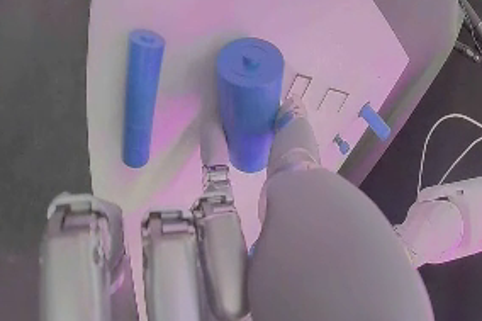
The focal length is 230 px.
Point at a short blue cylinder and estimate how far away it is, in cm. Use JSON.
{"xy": [146, 50], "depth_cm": 7.6}
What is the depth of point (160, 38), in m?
0.08
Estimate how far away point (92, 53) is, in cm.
7.1
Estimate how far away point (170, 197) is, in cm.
15.9
